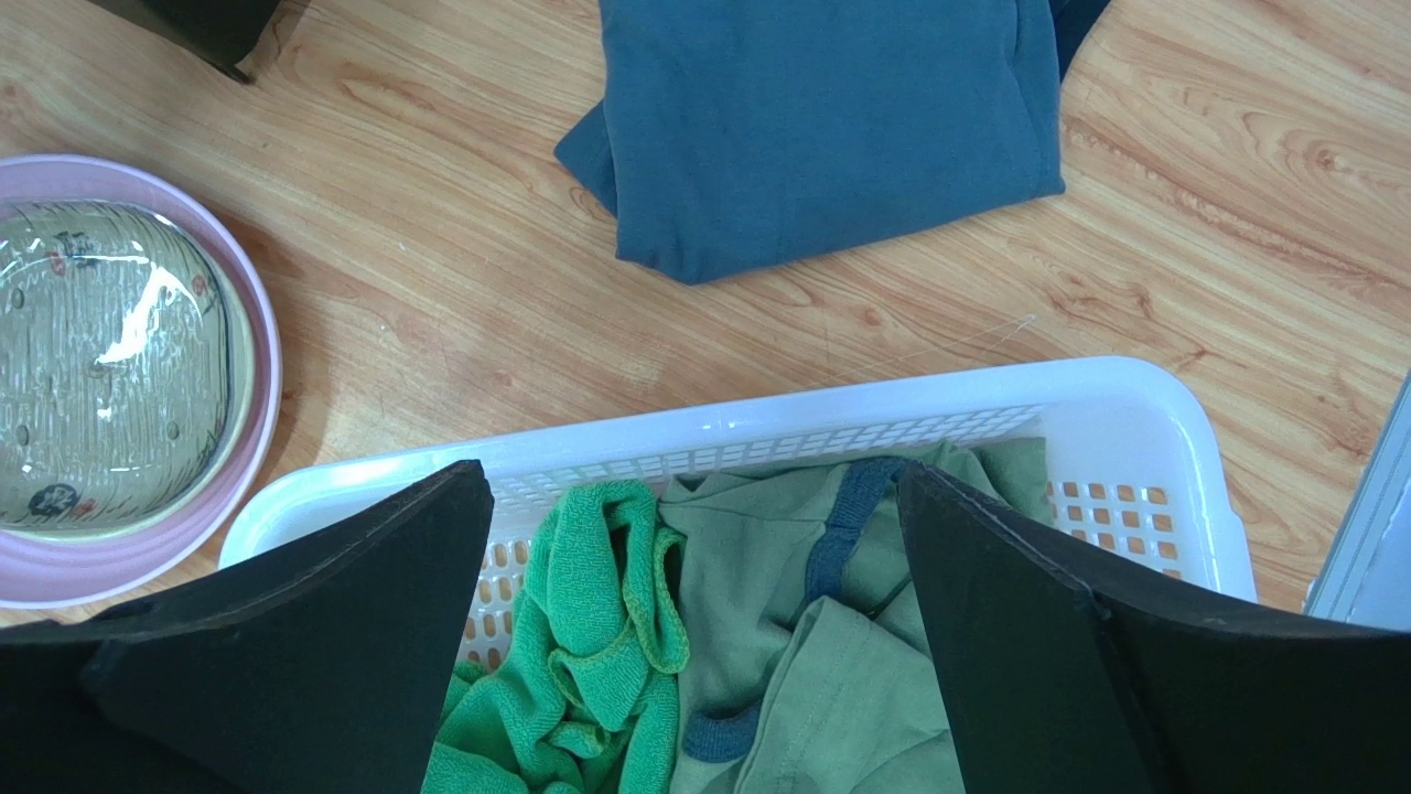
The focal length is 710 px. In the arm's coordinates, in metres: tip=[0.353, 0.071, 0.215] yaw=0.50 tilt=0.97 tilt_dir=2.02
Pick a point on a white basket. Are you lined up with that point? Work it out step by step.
White basket: pixel (745, 439)
Going straight down, the gripper lands at: (674, 467)
Gap right in the image: about 0.024 m
Gap up in the image: about 0.010 m
Image right, in the arm's axes = (cos(yaw), sin(yaw)) = (cos(0.50), sin(0.50)) = (0.878, 0.479)
Image up, in the arm's axes = (-sin(yaw), cos(yaw)) = (-0.479, 0.878)
Move = gap right * image right + gap up * image up = 0.024 * (0.878, 0.479) + 0.010 * (-0.479, 0.878) = (0.016, 0.020) m
Goal = tip + move = (0.353, 0.071) + (0.016, 0.020) = (0.369, 0.091) m
Length of the move = sqrt(0.016^2 + 0.020^2) = 0.026 m
Lined up (within 0.02 m)? 0.026 >= 0.02, so no
